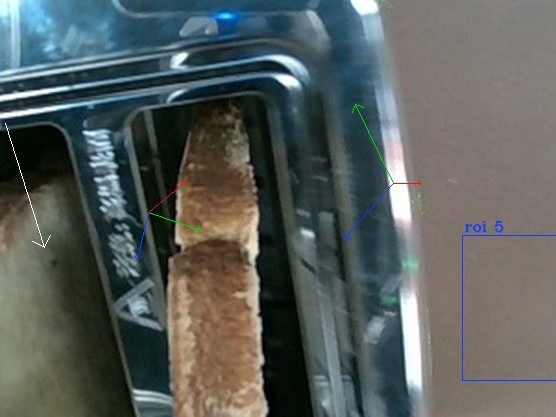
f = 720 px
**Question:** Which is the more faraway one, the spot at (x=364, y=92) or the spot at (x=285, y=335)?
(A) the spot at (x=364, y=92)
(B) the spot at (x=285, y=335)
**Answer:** B

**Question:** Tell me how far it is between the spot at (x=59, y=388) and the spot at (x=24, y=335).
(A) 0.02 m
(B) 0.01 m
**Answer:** A

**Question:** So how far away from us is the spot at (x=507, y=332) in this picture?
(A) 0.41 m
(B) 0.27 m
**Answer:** A

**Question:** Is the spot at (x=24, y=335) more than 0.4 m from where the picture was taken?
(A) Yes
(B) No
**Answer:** B

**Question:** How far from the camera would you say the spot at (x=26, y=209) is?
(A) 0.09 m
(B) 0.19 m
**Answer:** B

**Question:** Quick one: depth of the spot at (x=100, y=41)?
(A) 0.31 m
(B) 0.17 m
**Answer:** B

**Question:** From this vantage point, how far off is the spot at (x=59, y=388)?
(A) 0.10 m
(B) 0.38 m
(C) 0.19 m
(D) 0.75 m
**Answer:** C

